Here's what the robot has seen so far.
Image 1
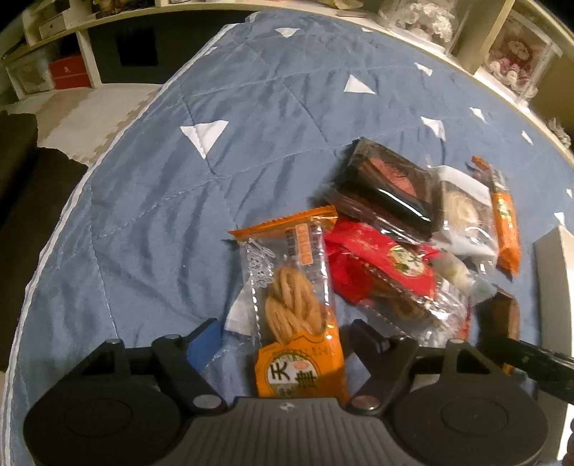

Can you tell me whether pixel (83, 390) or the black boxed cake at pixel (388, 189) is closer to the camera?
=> pixel (83, 390)
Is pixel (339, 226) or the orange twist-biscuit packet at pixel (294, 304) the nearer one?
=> the orange twist-biscuit packet at pixel (294, 304)
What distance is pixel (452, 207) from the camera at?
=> approx. 19.0 cm
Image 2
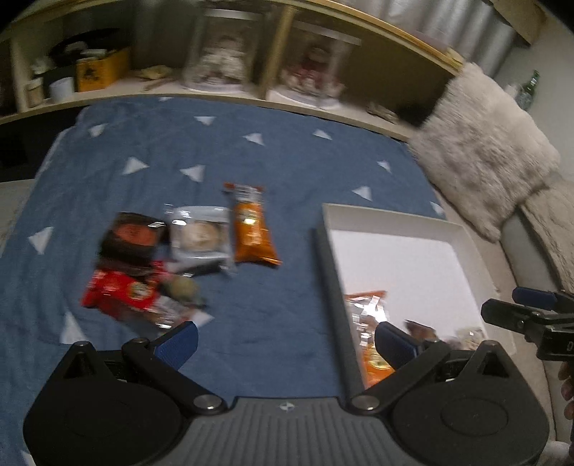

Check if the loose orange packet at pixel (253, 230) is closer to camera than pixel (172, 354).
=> no
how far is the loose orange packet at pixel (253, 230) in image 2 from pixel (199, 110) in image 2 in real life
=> approx. 33.4 cm
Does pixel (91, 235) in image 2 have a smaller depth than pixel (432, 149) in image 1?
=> no
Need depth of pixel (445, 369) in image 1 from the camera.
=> approx. 7.0 cm
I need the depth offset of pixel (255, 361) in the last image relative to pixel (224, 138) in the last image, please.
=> approx. -16.7 cm
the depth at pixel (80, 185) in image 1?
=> approx. 17.0 cm
